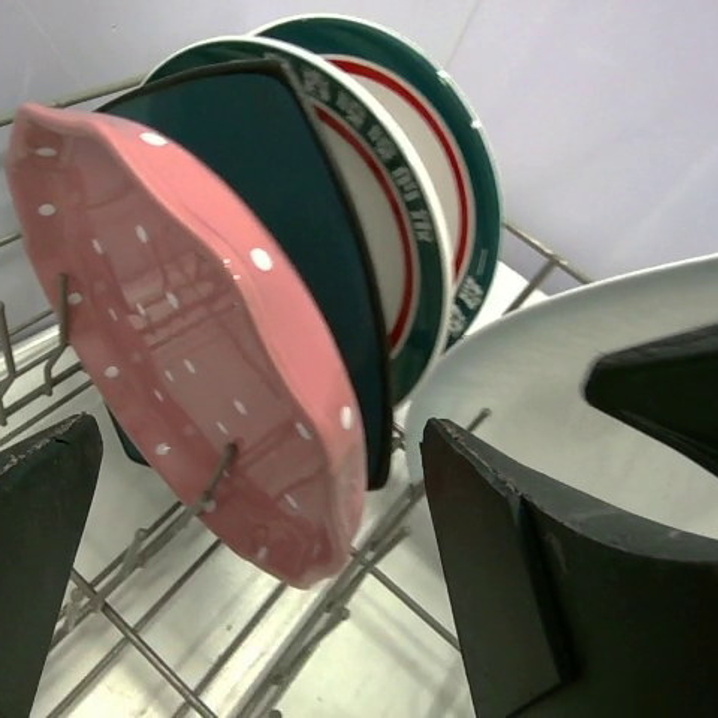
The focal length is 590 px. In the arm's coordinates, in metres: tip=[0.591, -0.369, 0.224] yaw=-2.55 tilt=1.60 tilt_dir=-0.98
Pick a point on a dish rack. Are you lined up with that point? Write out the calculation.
Dish rack: at (172, 628)
Where the gripper would land, going straight down: (165, 642)
Gap right in the picture ≈ 0.003 m
Gap up in the picture ≈ 0.006 m
Picture right, in the arm's axes = (cos(yaw), sin(yaw)) = (cos(-2.55), sin(-2.55)) = (-0.830, -0.558)
Picture up, in the arm's axes = (-sin(yaw), cos(yaw)) = (0.558, -0.830)
Move = gap right × picture right + gap up × picture up = 0.003 × (-0.830, -0.558) + 0.006 × (0.558, -0.830) = (0.001, -0.007) m
Target = tip + move = (0.591, -0.369) + (0.001, -0.007) = (0.592, -0.376) m
Length of the move = √(0.001² + (-0.007)²) = 0.007 m
Lined up (within 0.02 m)? 0.007 < 0.02, so yes
